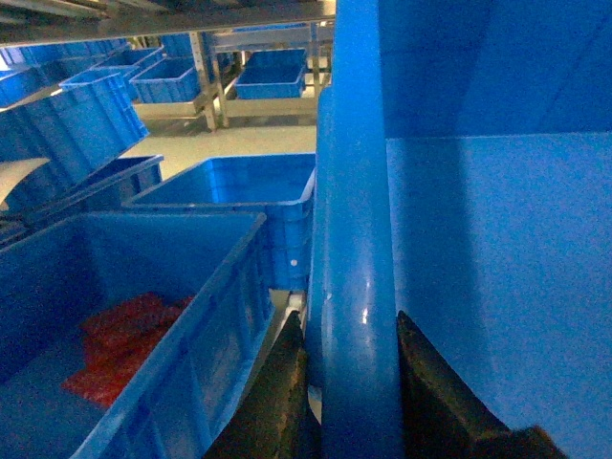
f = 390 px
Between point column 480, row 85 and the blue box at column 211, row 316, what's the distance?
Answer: 300 mm
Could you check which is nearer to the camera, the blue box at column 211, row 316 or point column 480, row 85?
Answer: point column 480, row 85
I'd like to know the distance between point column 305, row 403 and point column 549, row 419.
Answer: 192 mm
